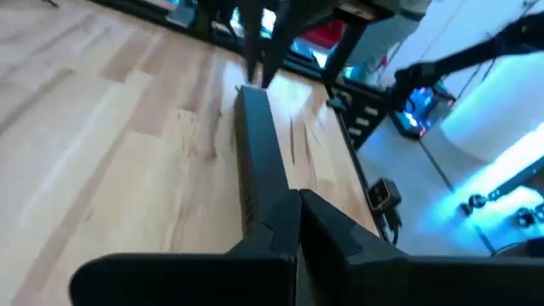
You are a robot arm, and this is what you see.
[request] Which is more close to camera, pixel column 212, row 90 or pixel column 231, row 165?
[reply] pixel column 231, row 165
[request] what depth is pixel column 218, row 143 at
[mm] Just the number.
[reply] 437
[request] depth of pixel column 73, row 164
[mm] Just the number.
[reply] 318
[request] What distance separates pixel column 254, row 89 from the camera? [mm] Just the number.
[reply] 517
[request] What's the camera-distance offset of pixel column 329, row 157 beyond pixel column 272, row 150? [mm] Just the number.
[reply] 138
